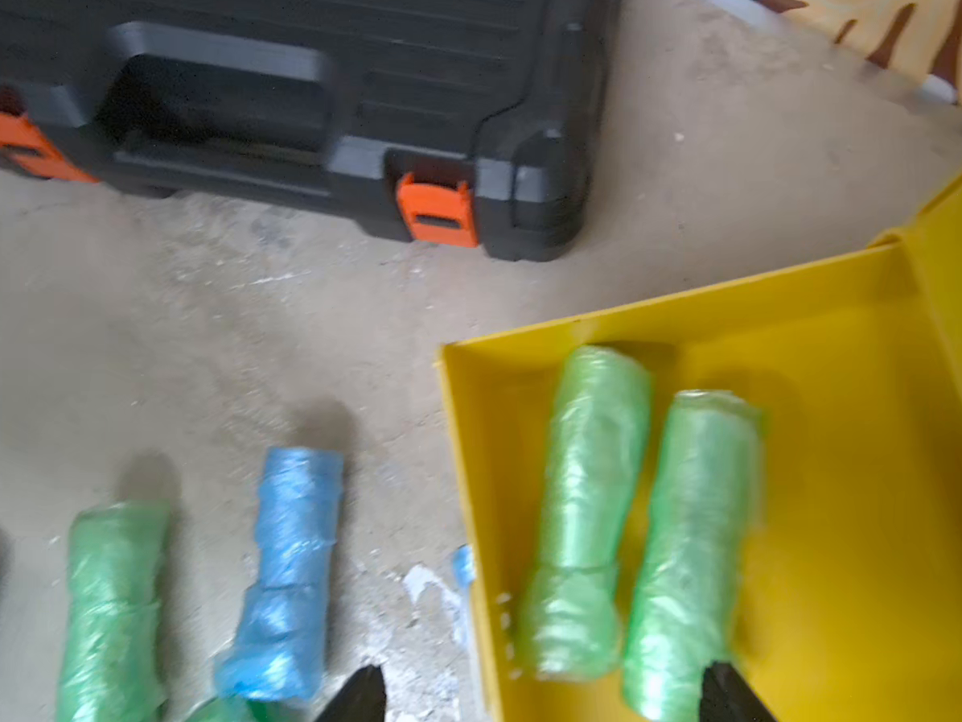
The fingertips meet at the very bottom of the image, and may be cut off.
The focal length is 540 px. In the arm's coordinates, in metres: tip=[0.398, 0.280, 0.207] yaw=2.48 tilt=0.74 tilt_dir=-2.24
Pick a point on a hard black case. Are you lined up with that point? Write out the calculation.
Hard black case: pixel (352, 55)
Where the gripper would land if lowered straight down: (539, 628)
Gap right in the picture ≈ -0.094 m
Gap up in the picture ≈ 0.239 m
Picture right, in the arm's axes = (cos(yaw), sin(yaw)) = (cos(2.48), sin(2.48)) = (-0.789, 0.614)
Picture up, in the arm's axes = (-sin(yaw), cos(yaw)) = (-0.614, -0.789)
Move = gap right * picture right + gap up * picture up = -0.094 * (-0.789, 0.614) + 0.239 * (-0.614, -0.789) = (-0.073, -0.246) m
Goal = tip + move = (0.398, 0.280) + (-0.073, -0.246) = (0.325, 0.034) m
Length of the move = sqrt((-0.073)^2 + (-0.246)^2) = 0.257 m
Lined up (within 0.02 m)? 0.257 >= 0.02, so no
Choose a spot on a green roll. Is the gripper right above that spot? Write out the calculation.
Green roll: pixel (712, 440)
Where the gripper would land if lowered straight down: (539, 628)
Gap right in the picture ≈ 0.060 m
Gap up in the picture ≈ 0.058 m
Picture right, in the arm's axes = (cos(yaw), sin(yaw)) = (cos(2.48), sin(2.48)) = (-0.789, 0.614)
Picture up, in the arm's axes = (-sin(yaw), cos(yaw)) = (-0.614, -0.789)
Move = gap right * picture right + gap up * picture up = 0.060 * (-0.789, 0.614) + 0.058 * (-0.614, -0.789) = (-0.083, -0.009) m
Goal = tip + move = (0.398, 0.280) + (-0.083, -0.009) = (0.315, 0.271) m
Length of the move = sqrt((-0.083)^2 + (-0.009)^2) = 0.083 m
Lined up (within 0.02 m)? 0.083 >= 0.02, so no
